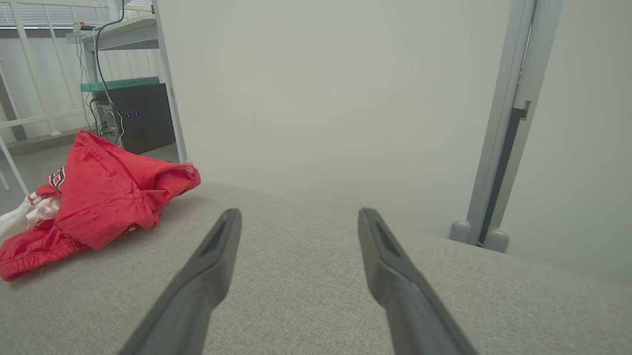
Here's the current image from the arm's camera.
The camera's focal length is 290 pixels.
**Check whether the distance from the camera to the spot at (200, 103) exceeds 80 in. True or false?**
False

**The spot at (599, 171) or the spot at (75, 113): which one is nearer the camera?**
The spot at (599, 171)

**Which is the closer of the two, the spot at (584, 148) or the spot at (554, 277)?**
The spot at (554, 277)

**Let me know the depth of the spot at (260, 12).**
30.3 in

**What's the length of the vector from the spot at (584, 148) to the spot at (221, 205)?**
24.9 in

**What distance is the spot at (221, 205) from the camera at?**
18.4 in

